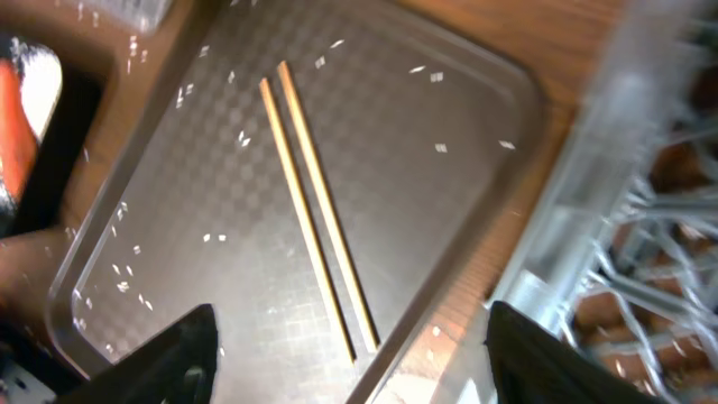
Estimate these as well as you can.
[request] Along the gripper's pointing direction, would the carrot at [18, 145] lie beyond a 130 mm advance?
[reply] Yep.
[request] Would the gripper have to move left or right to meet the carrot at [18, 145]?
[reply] Left.
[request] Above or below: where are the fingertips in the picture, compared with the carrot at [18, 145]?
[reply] Below.
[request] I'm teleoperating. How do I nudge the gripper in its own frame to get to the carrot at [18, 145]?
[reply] Left: 325 mm / down: 25 mm / forward: 262 mm.
